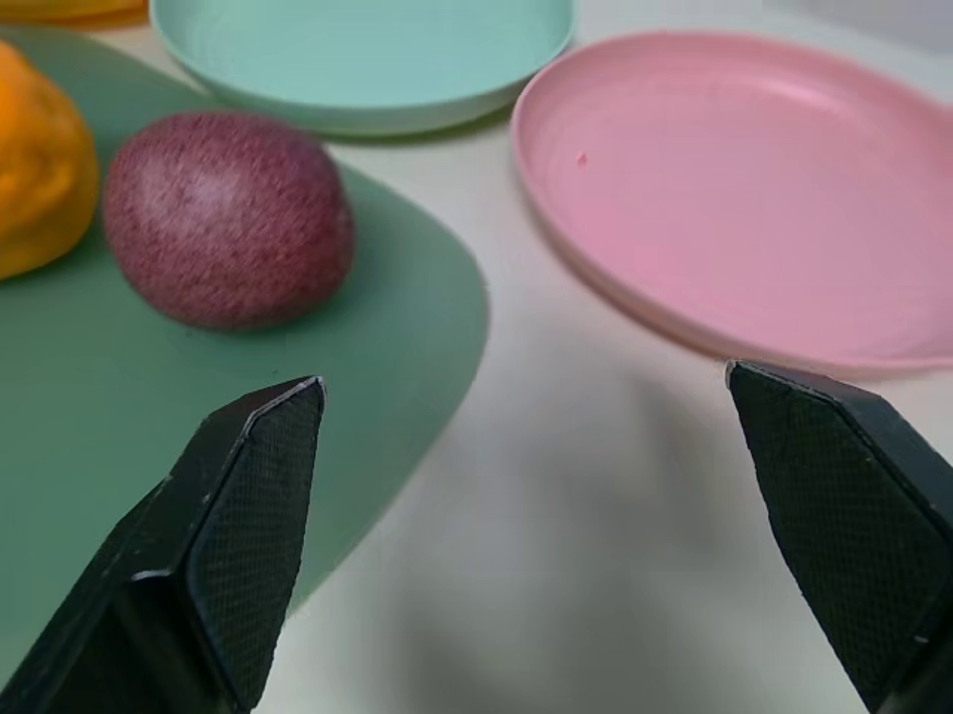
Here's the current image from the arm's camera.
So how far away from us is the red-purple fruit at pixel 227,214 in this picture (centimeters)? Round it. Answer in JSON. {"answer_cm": 14}
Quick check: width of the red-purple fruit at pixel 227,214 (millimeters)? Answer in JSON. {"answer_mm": 60}
